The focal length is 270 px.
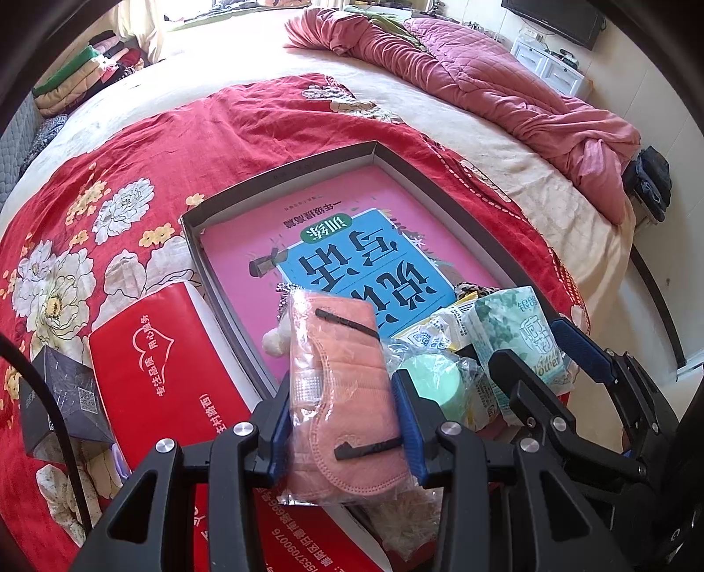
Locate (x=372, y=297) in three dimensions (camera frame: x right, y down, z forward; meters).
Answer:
(0.018, -0.008, 0.209)

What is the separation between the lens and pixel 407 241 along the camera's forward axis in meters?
0.238

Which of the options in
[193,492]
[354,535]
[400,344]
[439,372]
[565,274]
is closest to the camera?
[193,492]

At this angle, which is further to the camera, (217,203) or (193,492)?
(217,203)

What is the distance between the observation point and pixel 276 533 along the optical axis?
7.3cm

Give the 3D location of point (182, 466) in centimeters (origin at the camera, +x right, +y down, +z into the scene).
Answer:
(-5.1, 4.8, 6.0)

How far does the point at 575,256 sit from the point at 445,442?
37.9cm

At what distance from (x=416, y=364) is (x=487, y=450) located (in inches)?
2.85

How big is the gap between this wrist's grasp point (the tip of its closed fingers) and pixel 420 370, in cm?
3.8

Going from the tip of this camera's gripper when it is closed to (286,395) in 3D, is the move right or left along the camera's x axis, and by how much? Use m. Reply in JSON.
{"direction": "left", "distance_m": 0.023}

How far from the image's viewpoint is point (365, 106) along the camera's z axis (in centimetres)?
37.5

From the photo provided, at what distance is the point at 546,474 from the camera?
51mm

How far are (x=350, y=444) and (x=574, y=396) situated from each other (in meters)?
0.280

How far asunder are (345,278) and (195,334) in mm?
130

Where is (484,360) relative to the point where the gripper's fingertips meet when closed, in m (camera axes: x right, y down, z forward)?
(0.077, -0.005, 0.009)

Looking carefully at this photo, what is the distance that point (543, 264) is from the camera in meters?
0.244

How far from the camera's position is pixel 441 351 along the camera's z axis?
0.488ft

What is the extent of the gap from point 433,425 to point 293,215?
0.213 meters

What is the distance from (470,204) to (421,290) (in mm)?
139

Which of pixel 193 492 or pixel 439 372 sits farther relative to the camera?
pixel 439 372

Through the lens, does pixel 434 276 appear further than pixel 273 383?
Yes

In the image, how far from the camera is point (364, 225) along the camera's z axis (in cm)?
24.0

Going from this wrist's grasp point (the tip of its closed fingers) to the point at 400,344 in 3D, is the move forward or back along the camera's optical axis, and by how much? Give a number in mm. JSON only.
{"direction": "forward", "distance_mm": 26}

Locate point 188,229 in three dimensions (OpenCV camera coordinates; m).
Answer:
(-0.136, -0.066, 0.191)

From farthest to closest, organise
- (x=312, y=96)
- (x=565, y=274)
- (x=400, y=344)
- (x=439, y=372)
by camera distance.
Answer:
(x=312, y=96) > (x=565, y=274) > (x=400, y=344) > (x=439, y=372)

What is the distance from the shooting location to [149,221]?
224 millimetres

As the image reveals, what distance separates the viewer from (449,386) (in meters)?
0.126
